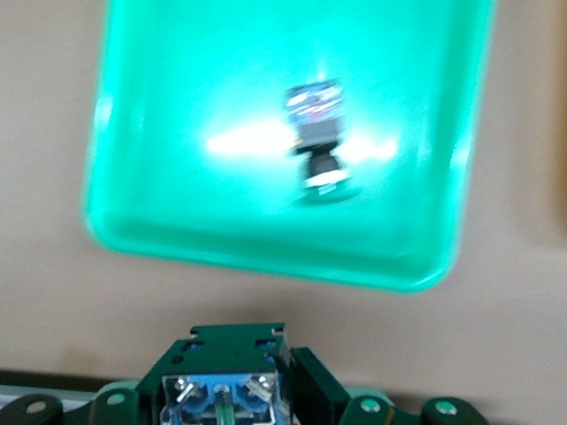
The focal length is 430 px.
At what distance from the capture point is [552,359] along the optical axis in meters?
0.315

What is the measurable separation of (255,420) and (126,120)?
0.790 ft

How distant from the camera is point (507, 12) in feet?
0.987

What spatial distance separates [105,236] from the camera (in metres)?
0.291

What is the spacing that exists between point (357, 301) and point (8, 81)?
12.06 inches

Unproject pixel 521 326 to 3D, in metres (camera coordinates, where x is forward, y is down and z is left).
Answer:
(0.314, 0.083, -0.173)

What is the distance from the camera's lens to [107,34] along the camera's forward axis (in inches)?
11.12

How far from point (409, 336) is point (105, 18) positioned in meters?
0.323

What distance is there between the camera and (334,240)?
311 millimetres

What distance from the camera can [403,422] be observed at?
0.107 m

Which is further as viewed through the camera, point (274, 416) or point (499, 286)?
point (499, 286)

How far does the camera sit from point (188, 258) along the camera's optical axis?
293 millimetres

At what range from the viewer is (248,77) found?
12.05 inches

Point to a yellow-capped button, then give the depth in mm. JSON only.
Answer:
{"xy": [222, 415], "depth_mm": 122}

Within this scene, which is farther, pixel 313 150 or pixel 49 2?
pixel 49 2

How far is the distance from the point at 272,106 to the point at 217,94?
0.134 ft

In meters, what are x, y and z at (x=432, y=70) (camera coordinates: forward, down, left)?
(0.304, -0.101, -0.106)
